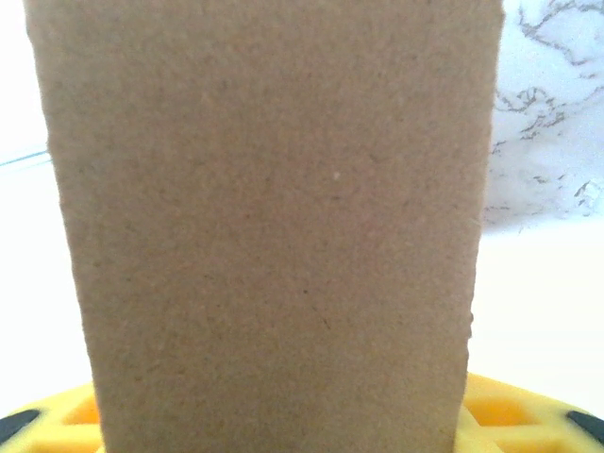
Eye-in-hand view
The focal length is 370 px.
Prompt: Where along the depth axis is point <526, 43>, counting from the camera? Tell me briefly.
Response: From the viewpoint of this photo, point <526, 43> is 12.3 cm away.

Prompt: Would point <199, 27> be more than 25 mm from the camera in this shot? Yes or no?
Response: yes

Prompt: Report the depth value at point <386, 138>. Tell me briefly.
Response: From where the picture was taken, point <386, 138> is about 4.7 cm away.

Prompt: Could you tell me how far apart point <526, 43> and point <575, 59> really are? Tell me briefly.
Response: The estimated distance from point <575, 59> to point <526, 43> is 1.7 cm.

